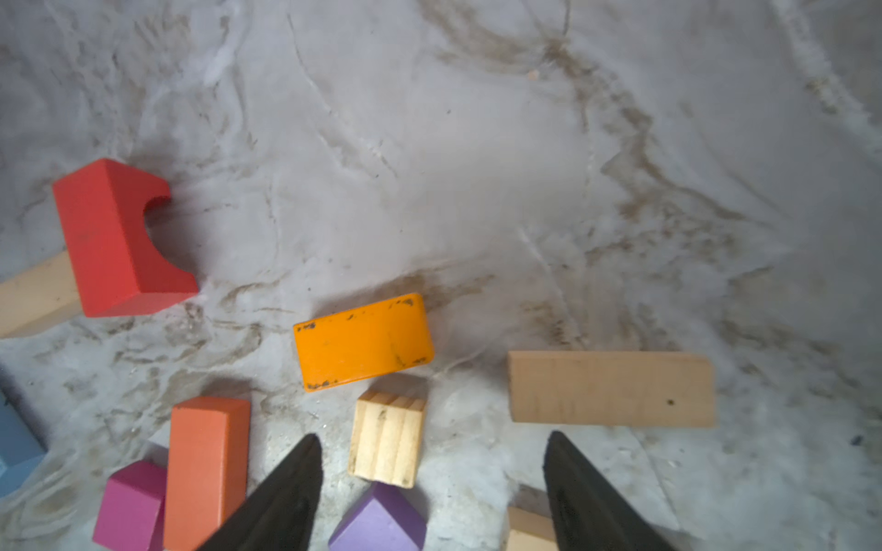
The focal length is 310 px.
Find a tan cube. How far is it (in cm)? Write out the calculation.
Location: (386, 439)
Opposite edges: (352, 434), (420, 444)
Size in pixels = √((420 - 352)² + (444 - 434)²) = 69 px
True size ≈ 2.9 cm
Depth = focal length × true size / size in pixels = 310 × 2.9 / 69 = 13.0 cm
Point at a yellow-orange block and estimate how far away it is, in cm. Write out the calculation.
Location: (363, 341)
Opposite edges: (299, 359), (427, 326)
Size in pixels = √((427 - 299)² + (359 - 326)²) = 132 px
True size ≈ 5.9 cm
Depth = focal length × true size / size in pixels = 310 × 5.9 / 132 = 13.9 cm
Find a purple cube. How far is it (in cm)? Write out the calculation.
Location: (379, 520)
Opposite edges: (344, 516), (422, 516)
Size in pixels = 422 - 344 = 78 px
True size ≈ 3.4 cm
Depth = focal length × true size / size in pixels = 310 × 3.4 / 78 = 13.5 cm
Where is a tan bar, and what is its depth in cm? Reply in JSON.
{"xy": [611, 387], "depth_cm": 12.1}
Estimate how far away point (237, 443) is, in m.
0.146
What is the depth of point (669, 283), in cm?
13.4
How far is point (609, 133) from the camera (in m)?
0.139
